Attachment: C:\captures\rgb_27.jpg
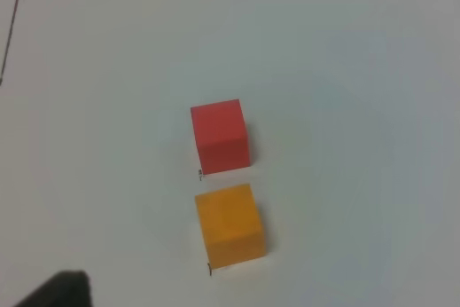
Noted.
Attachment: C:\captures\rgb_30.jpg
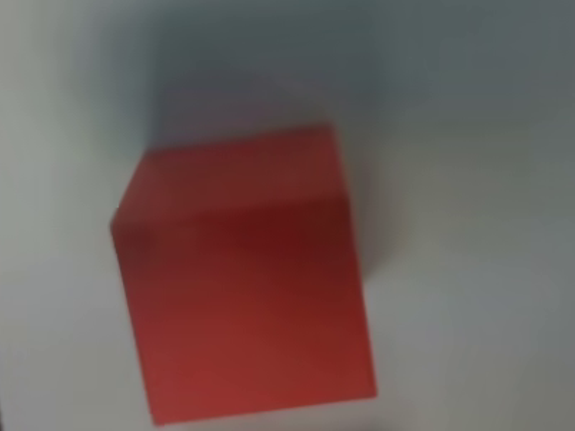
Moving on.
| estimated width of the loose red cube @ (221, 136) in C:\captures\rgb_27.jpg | 4.1 centimetres |
